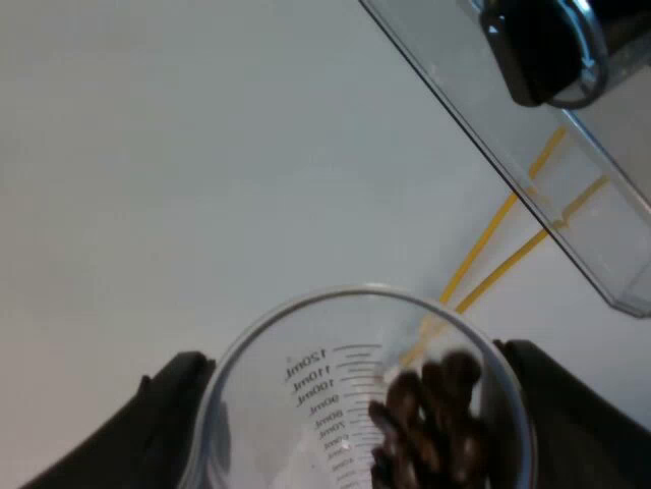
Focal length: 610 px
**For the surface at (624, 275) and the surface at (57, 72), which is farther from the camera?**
the surface at (57, 72)

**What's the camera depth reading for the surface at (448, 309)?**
89.9 cm

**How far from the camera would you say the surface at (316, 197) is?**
93.7 cm

